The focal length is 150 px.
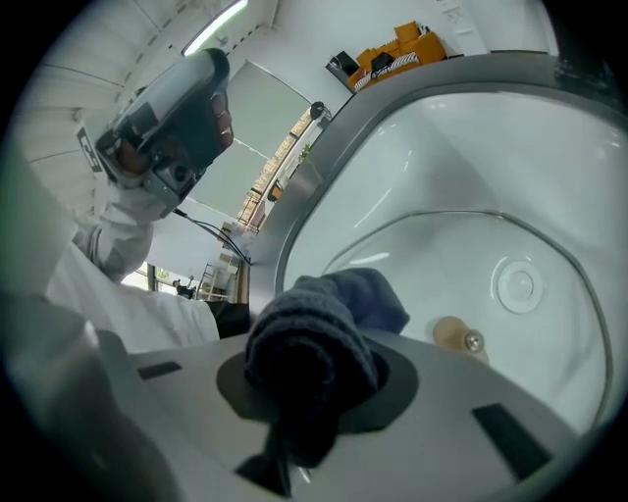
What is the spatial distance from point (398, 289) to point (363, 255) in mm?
66

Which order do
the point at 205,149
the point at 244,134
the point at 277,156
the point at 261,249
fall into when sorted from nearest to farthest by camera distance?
the point at 205,149 → the point at 261,249 → the point at 244,134 → the point at 277,156

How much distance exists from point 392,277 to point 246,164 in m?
3.764

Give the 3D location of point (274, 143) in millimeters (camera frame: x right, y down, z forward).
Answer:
(-1049, -2402, 2837)

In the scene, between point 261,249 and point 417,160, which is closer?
point 417,160

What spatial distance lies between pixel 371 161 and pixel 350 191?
1.94 inches

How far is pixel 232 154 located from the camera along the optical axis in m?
2.632

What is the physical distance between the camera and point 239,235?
319.2 cm

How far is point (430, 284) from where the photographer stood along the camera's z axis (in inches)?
6.13

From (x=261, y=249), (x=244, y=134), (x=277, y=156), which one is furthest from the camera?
(x=277, y=156)

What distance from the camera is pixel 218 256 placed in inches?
142.83

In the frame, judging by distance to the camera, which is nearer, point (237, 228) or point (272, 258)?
point (272, 258)

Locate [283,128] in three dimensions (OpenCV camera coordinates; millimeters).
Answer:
(-838, -2696, 2699)

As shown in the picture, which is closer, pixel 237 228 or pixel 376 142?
pixel 376 142

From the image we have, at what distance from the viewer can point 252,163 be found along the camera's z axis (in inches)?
114.28

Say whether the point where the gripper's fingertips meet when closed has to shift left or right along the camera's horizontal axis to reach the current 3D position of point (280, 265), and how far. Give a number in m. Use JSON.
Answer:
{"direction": "left", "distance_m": 0.047}

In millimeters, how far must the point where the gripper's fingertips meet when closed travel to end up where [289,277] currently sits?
93

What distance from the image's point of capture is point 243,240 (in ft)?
10.232

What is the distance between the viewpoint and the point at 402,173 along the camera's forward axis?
0.173 metres

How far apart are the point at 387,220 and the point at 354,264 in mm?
77

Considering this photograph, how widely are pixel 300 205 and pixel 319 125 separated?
12.437 feet

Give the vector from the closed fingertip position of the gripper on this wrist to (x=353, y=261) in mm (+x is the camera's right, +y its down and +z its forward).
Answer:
(53, -37, 98)

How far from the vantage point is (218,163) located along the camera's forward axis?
8.605ft

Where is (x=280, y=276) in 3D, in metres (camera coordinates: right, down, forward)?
(-0.052, 0.033, 0.185)

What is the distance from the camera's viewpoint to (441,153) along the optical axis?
0.136m
